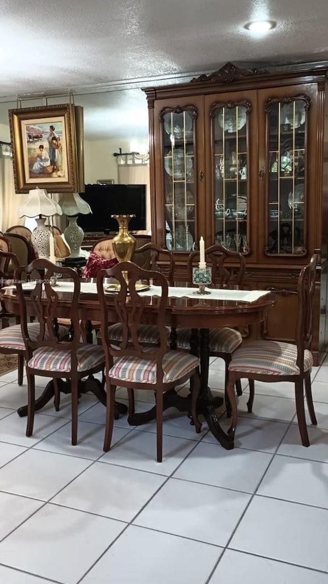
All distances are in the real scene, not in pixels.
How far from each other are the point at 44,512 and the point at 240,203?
298 cm

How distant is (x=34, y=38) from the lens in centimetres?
364

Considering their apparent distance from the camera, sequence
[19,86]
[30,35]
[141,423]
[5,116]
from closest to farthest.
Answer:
[141,423]
[30,35]
[19,86]
[5,116]

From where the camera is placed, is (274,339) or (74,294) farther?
(274,339)

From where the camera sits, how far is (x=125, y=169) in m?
8.84

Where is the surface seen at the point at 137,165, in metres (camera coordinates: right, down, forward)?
(-0.44, -2.13, 8.76)

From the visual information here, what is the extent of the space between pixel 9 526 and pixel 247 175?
10.4 ft

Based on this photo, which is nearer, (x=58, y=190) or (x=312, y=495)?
(x=312, y=495)

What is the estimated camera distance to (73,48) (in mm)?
3872

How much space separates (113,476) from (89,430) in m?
0.56

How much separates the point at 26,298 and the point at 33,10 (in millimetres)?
1745

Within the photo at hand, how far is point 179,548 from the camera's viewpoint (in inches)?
76.3

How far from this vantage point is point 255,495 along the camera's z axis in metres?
2.28

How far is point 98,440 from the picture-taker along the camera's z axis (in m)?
2.85

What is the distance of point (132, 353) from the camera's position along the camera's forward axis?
2.59 meters

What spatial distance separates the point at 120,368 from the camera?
8.58ft

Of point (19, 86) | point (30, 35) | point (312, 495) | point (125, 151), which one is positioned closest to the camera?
point (312, 495)

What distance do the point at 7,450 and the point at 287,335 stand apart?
95.2 inches

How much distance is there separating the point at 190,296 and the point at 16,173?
3272 millimetres

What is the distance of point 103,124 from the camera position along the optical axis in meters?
7.43

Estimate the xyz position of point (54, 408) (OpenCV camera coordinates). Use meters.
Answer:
(-0.69, 0.73, 3.30)

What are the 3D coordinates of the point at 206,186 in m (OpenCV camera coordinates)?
(0.37, -0.90, 4.44)

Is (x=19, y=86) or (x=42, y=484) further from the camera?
(x=19, y=86)
